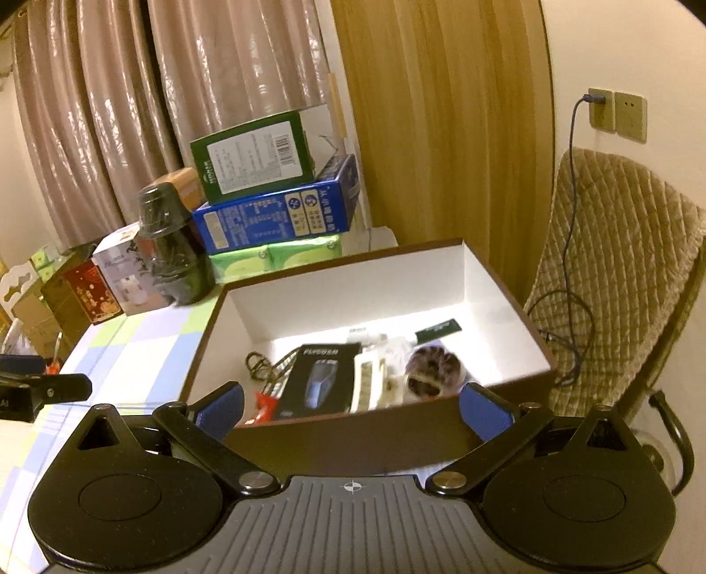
Input: Please estimate how far the spot at pixel (219, 197) lies from the spot at pixel (164, 100).
(A) 102.6 inches
(B) 49.4 inches
(C) 444.0 inches
(D) 213.5 inches
Output: B
Input: Roughly how far is the spot at pixel (251, 317) from the spot at pixel (418, 417) in the actual scene?
(A) 12.3 inches
(B) 23.8 inches
(C) 3.3 inches
(D) 6.3 inches
Output: A
Input: Give me the depth of the spot at pixel (251, 317).
(A) 8.6 inches
(B) 3.9 inches
(C) 18.6 inches
Output: C
Input: What's the range from the camera to the spot at pixel (418, 417)?
(A) 20.1 inches
(B) 9.6 inches
Output: B
Input: The spot at pixel (164, 100) is further than the spot at pixel (219, 197) by how much?
(A) 13.2 inches
(B) 26.3 inches
(C) 52.4 inches
Output: B
